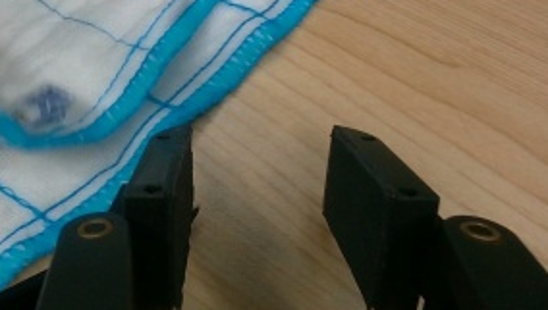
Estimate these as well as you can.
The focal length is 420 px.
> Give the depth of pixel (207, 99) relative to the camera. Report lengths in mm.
About 128 millimeters from the camera.
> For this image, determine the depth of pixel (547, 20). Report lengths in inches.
It's roughly 6.3 inches from the lens.
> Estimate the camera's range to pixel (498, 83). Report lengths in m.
0.145 meters from the camera.
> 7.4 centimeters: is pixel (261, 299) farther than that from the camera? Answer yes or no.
Yes
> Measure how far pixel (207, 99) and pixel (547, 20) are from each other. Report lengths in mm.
I'd say 124 millimeters.
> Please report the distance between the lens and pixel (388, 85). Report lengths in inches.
Around 5.5 inches.
